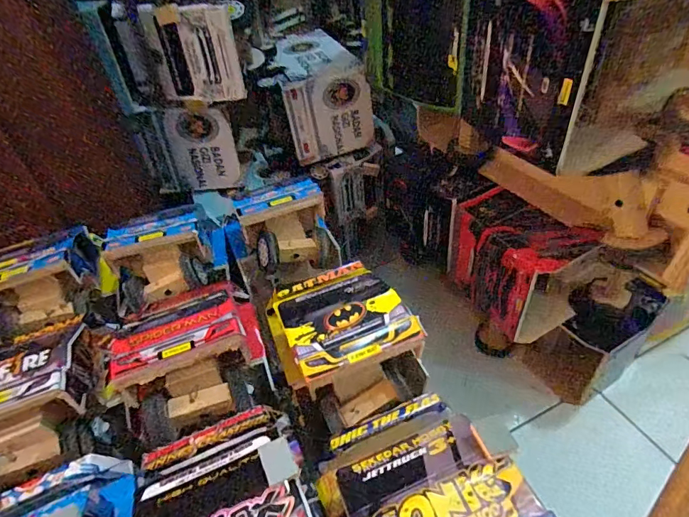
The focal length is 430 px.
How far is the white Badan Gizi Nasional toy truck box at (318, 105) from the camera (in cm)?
74.3
